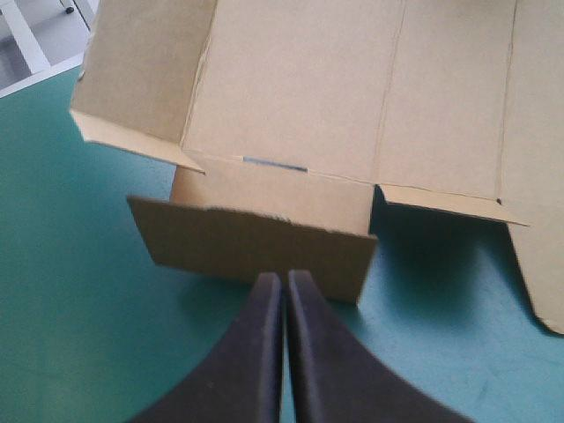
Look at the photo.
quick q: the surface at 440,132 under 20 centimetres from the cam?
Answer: no
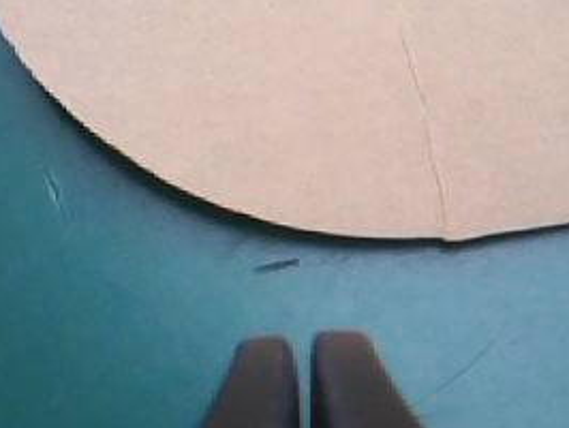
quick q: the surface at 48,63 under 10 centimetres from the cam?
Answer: no
